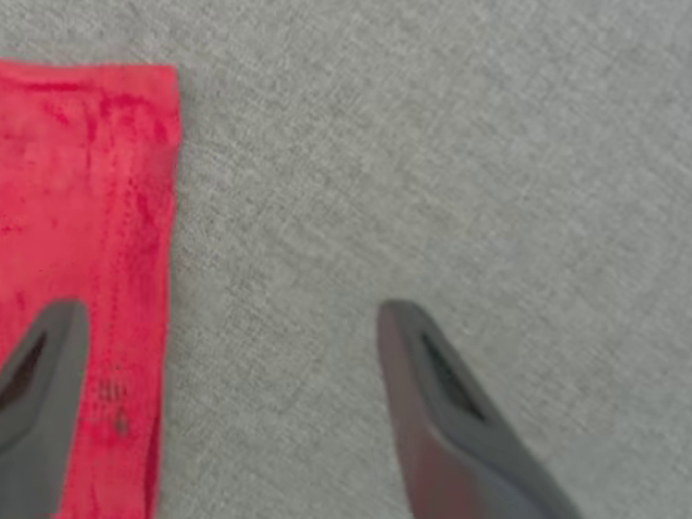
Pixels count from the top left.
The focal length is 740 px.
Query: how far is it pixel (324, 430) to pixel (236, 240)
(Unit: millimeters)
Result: 56
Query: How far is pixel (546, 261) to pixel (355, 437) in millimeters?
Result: 71
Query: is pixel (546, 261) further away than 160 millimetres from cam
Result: Yes
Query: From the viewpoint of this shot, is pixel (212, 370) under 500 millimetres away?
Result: Yes
